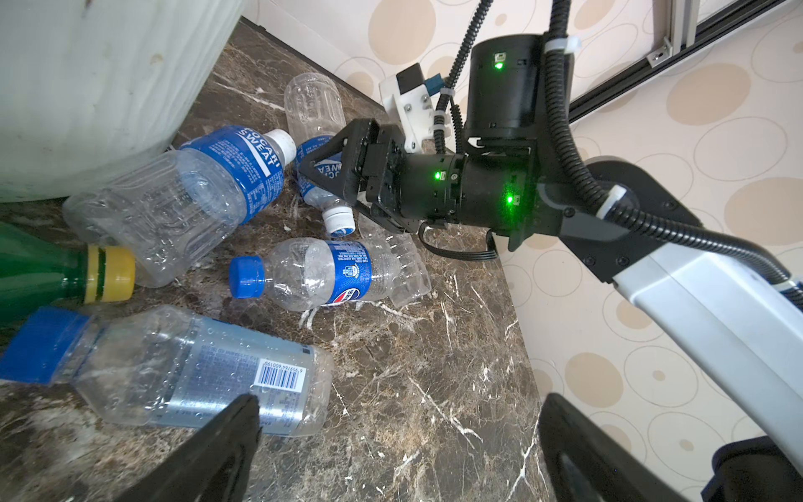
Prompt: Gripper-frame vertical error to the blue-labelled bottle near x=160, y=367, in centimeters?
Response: 2.7 cm down

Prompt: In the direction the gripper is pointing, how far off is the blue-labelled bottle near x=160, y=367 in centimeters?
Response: about 4.4 cm

